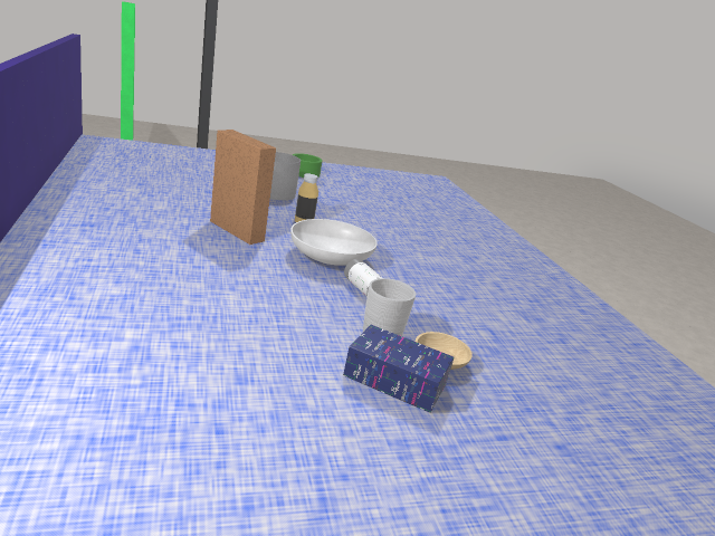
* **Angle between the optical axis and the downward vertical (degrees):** 66
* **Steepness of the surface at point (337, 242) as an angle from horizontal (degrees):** 29
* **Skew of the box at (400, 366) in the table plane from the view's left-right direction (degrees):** 24
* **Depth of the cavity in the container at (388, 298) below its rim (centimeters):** 7.9
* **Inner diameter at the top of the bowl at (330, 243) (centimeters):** 17.0
